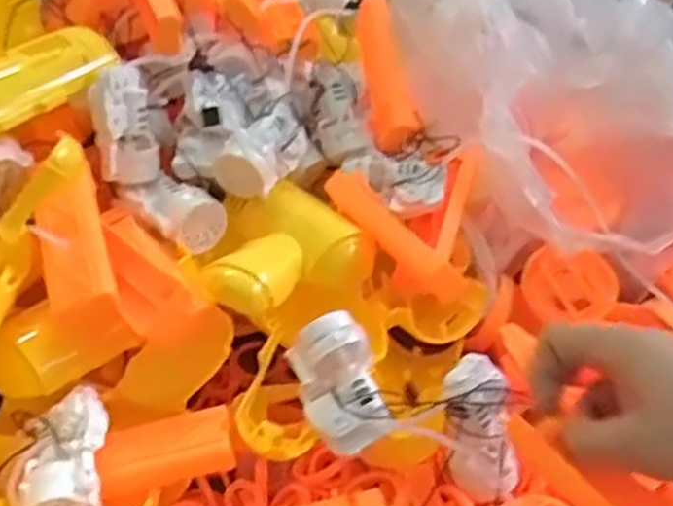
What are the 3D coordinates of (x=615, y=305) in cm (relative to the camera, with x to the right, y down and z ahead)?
(17.7, 3.3, 49.6)

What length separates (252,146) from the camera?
1.517 feet

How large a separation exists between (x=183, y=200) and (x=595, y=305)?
0.269 metres

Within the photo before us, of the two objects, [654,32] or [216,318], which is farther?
[654,32]

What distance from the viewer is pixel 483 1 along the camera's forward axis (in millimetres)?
475

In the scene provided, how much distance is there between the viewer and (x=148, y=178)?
0.472 metres

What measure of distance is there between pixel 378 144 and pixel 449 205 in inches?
2.66

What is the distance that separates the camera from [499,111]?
48.8cm

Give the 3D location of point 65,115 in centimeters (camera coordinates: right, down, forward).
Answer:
(-17.6, -9.0, 49.8)

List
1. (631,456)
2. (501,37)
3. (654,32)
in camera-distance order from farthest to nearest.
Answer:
(654,32) → (501,37) → (631,456)

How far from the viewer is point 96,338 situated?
0.388 meters

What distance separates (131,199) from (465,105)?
223 mm

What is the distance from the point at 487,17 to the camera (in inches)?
18.81

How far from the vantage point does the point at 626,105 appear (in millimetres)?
518

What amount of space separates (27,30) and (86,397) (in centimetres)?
25.6

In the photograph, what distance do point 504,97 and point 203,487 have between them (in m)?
0.294

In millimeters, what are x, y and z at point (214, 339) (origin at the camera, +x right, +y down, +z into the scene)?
(-67, 47, 423)

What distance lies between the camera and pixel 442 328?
0.484 metres

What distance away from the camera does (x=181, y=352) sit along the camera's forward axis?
0.427 m

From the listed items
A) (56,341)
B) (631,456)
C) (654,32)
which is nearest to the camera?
(631,456)

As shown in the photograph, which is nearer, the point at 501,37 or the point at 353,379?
the point at 353,379

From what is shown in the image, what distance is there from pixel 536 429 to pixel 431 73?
10.40 inches

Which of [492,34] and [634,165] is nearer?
[492,34]
